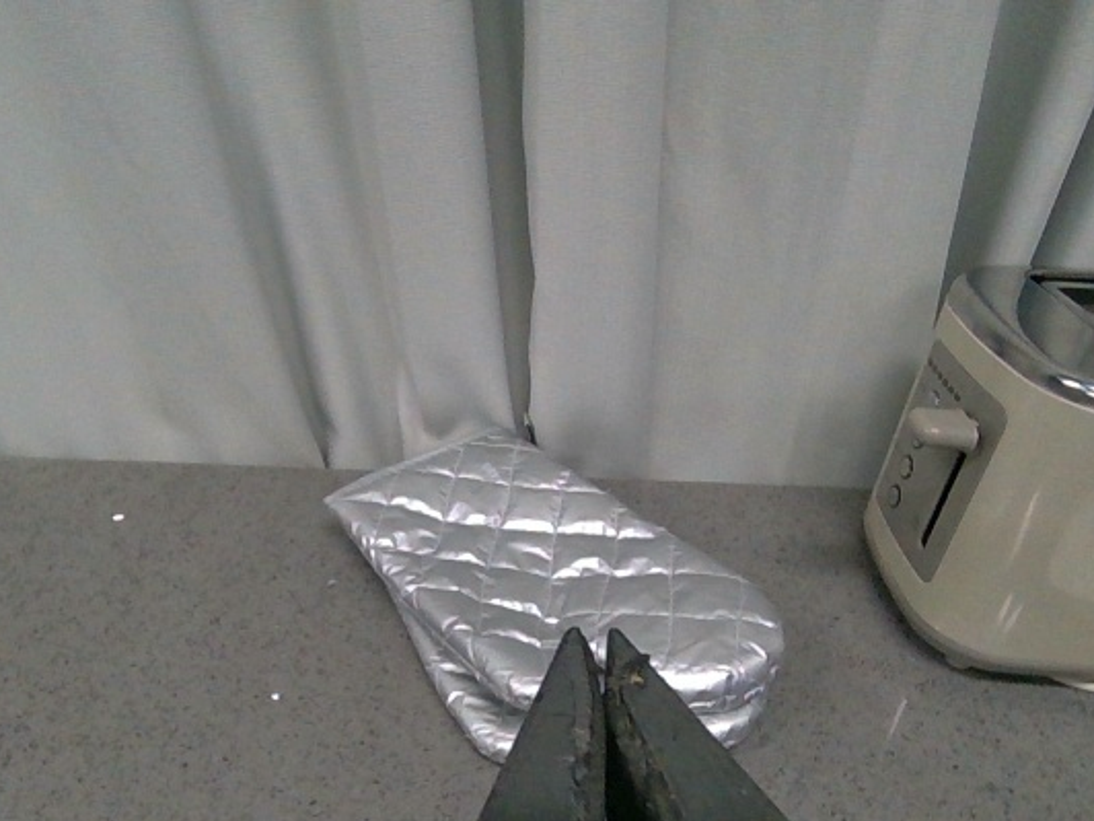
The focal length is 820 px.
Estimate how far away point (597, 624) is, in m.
0.434
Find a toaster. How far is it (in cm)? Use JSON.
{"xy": [1012, 515], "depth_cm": 39.9}
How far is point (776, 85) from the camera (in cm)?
45.8
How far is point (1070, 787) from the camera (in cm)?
40.5
